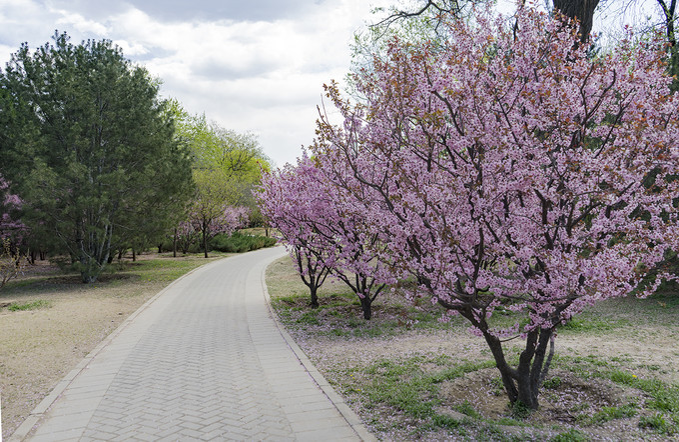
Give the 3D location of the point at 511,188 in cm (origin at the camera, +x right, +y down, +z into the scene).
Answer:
(160, -30, 408)

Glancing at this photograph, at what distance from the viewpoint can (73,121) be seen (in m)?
16.0

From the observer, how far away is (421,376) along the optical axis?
5.98 metres

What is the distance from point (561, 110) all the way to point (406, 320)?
6325 mm

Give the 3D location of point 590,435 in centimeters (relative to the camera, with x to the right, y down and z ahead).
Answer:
(236, 201, 412)

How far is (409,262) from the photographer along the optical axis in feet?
14.0

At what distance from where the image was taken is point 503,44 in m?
4.78

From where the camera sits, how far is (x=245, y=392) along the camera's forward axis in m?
5.56

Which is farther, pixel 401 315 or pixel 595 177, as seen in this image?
pixel 401 315

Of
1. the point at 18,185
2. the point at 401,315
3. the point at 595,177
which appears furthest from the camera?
the point at 18,185

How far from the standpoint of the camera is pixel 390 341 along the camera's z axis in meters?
8.23

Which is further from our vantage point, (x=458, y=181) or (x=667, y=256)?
(x=667, y=256)

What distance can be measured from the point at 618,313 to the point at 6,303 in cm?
1685

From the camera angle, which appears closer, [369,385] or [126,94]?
[369,385]

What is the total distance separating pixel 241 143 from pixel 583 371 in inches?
1939

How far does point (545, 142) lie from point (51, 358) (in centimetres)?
812

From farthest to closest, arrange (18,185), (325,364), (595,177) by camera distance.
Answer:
(18,185), (325,364), (595,177)

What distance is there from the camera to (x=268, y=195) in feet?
37.8

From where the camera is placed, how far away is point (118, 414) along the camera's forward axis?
497 centimetres

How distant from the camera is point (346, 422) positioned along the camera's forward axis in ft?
15.2

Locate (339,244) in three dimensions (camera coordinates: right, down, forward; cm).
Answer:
(-1, 50, 929)

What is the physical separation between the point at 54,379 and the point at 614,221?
739 cm

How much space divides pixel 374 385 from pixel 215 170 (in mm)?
33630
